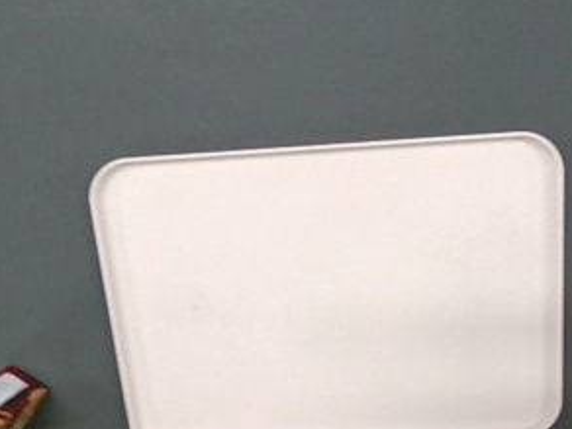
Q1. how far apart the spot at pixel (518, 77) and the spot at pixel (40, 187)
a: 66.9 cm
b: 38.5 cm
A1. b

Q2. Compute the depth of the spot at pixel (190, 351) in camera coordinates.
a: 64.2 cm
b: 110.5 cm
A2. a

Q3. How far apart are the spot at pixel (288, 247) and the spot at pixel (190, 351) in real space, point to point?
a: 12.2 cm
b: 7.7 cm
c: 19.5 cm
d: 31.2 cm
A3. a

